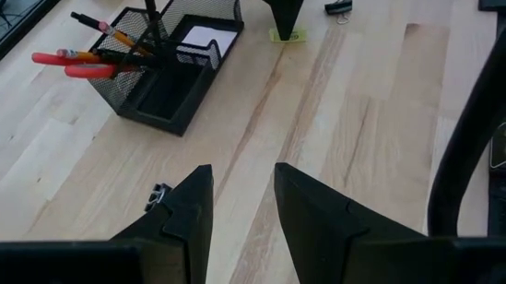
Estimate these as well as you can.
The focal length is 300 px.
<question>Based on the image, should the gripper go left or right to retreat from the yellow-green eraser-like block near (300, 33)?</question>
<answer>left</answer>
<question>To reach the yellow-green eraser-like block near (300, 33), which way would the organizer near (154, 95) need to slide across the image, right or left?</question>
<answer>right</answer>
<question>Assuming the organizer near (154, 95) stays put, should the yellow-green eraser-like block near (300, 33) be carried down or up in the picture to reach it?</question>
<answer>down</answer>
